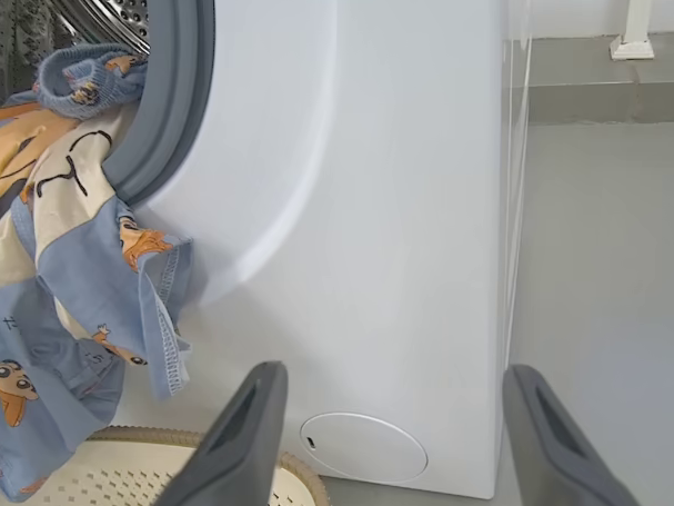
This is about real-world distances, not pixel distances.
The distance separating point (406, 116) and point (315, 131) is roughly 4.8cm.
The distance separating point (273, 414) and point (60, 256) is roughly 25.5cm.
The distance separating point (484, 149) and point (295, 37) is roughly 9.7cm.
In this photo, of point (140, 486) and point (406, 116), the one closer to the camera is point (406, 116).
